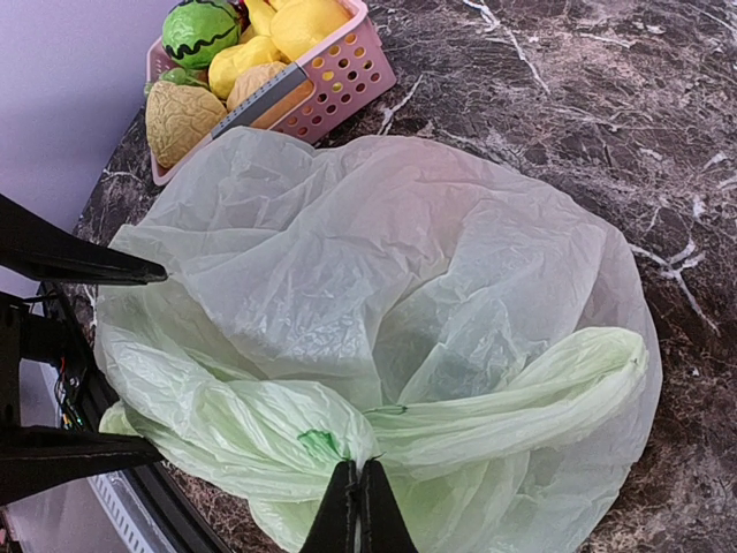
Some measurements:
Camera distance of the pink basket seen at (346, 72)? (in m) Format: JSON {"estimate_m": 0.27}
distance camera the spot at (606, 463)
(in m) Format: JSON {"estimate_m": 0.16}
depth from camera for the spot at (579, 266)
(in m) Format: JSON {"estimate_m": 0.13}
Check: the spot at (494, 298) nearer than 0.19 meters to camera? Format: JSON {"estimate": true}
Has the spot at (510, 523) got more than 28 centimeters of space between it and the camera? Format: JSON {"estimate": false}
